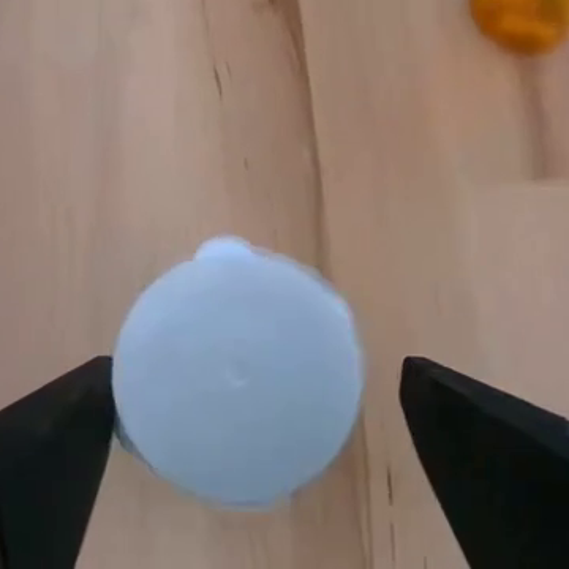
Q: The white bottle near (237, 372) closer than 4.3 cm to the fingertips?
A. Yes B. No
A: A
